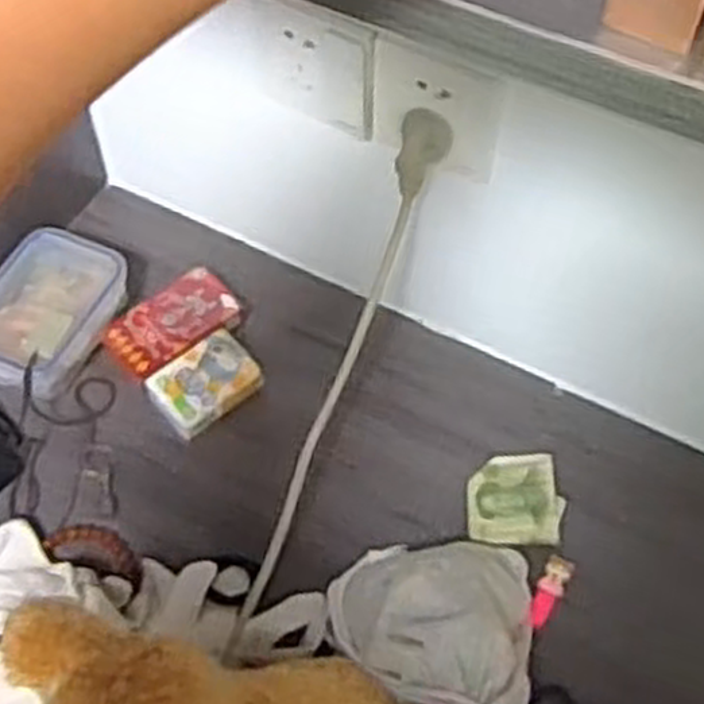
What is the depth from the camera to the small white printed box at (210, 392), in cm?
82.2
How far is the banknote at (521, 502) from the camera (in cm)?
77.0
